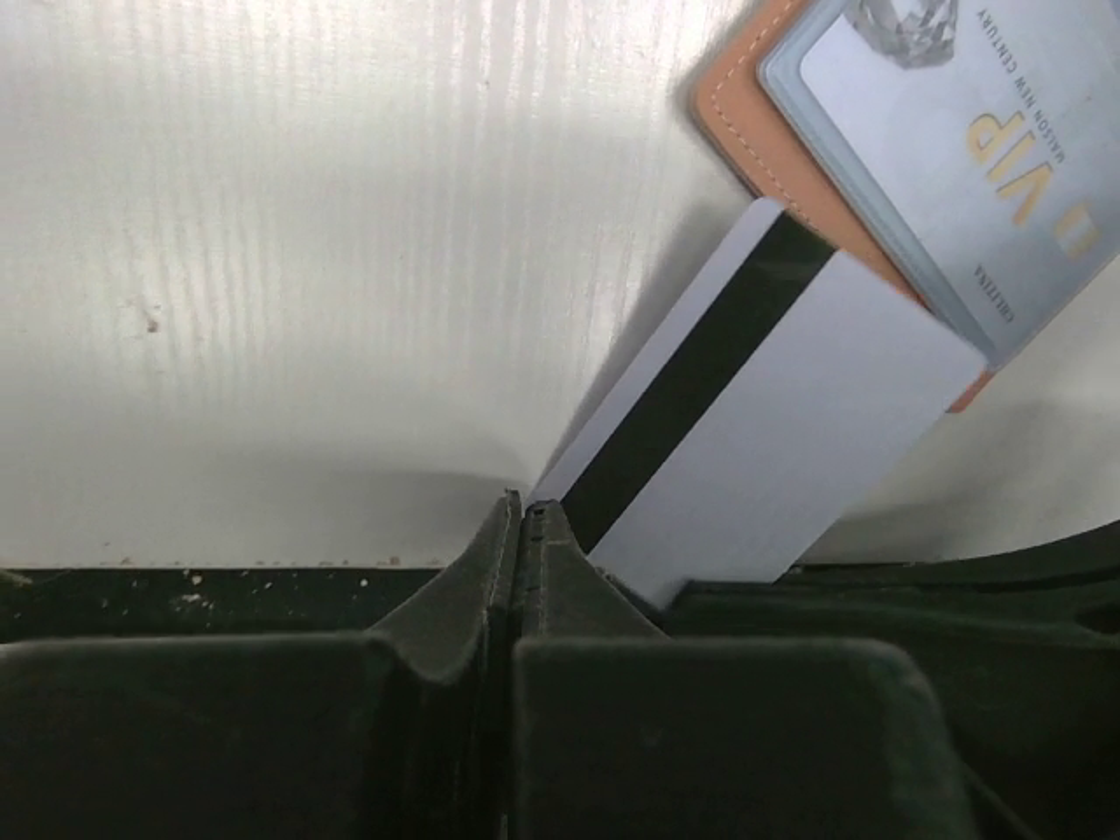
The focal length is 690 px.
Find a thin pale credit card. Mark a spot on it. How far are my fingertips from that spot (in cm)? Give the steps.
Where the fingertips would meet: pixel (535, 515), depth ≈ 14.9 cm
Thin pale credit card: pixel (791, 375), depth ≈ 13.8 cm
Forward = object depth - fingertip depth = 13.8 - 14.9 = -1.1 cm
Right of the fingertips ≈ 5.2 cm
Down from the fingertips ≈ -2.9 cm
Total distance = sqrt(forward^2 + right^2 + down^2) = sqrt((-1.1)^2 + 5.2^2 + (-2.9)^2) = 6.1 cm
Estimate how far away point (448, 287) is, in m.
0.13
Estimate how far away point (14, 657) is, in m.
0.03
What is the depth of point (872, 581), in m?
0.15
